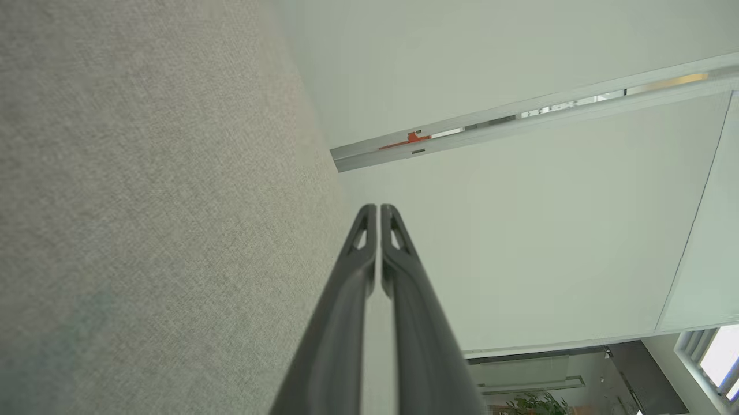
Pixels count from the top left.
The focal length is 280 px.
Is the point at (539, 27) nearer the camera than the point at (636, 211), or is it the reverse?
A: the point at (539, 27)
B: the point at (636, 211)
A
What is the distance between the camera and the point at (556, 183)?
A: 74 cm
B: 113 cm
C: 172 cm
D: 49 cm
A
What distance is there between the point at (556, 183) and the point at (636, 211)?
A: 53 cm
B: 227 cm
C: 109 cm
D: 25 cm
D
Please determine how far apart the point at (539, 27) and the point at (507, 347) are.
A: 236 cm
B: 25 cm
C: 112 cm
D: 53 cm
C
Find the depth of the point at (130, 392).
A: 1 cm
B: 3 cm
C: 6 cm
D: 13 cm
D
I need to know which is nearer the camera, the point at (469, 119) or the point at (507, 347).
A: the point at (507, 347)
B: the point at (469, 119)
B
